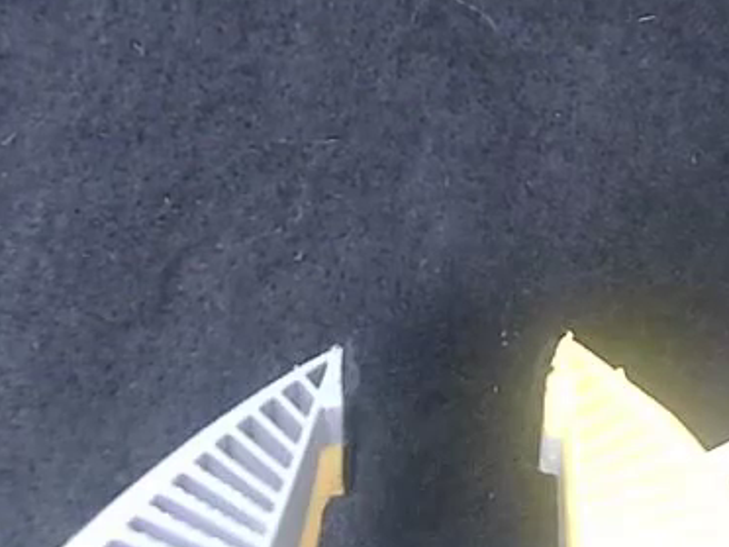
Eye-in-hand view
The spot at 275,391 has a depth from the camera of 0.123m.
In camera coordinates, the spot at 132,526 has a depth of 0.101m.
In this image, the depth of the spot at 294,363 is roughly 0.149m.
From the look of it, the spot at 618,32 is 0.152m from the camera.
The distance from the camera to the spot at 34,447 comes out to 0.149m.
